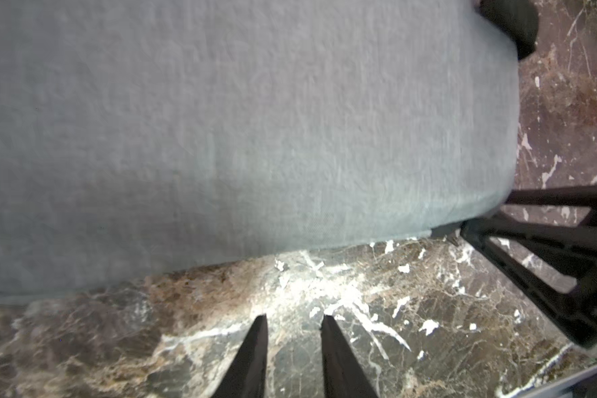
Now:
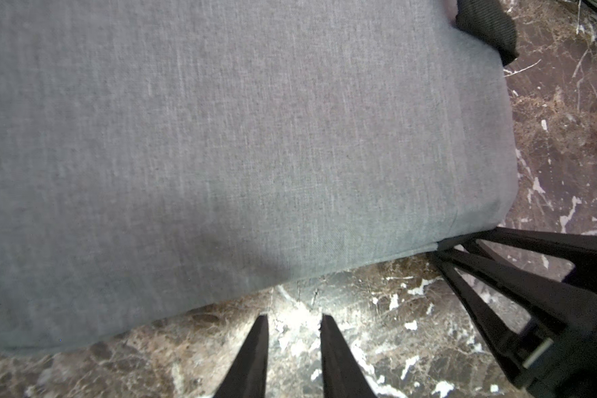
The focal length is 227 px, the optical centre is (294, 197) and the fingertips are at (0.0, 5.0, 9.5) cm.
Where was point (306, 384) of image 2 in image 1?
[305, 320]
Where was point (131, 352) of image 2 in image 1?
[126, 286]
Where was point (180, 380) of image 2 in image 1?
[180, 315]
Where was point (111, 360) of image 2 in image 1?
[105, 294]
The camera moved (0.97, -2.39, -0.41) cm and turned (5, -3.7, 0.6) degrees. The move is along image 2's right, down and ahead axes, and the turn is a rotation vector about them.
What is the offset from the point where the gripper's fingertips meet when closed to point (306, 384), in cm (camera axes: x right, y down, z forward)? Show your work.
Match in image 1: (305, 320)
Lens distortion: small, but non-square pixels can throw off triangulation
Depth by eye ~ 14.6 cm
Right of the camera ~ 0.8 cm
Down from the camera ~ 11.3 cm
Offset = (right, down, depth) - fingertips = (0.8, 11.3, 14.6) - (0.0, 5.0, 9.5) = (0.8, 6.3, 5.1) cm
If I closed now, would that point be between the fingertips? no
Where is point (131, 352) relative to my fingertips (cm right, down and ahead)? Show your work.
Match in image 1: (126, 286)
Lens distortion: small, but non-square pixels can throw off triangulation
Depth by eye ~ 12.2 cm
Right of the camera ~ -8.8 cm
Down from the camera ~ 7.8 cm
Offset = (right, down, depth) - fingertips = (-8.8, 7.8, 12.2) - (0.0, 5.0, 9.5) = (-8.8, 2.8, 2.7) cm
If I closed now, would that point be between the fingertips? no
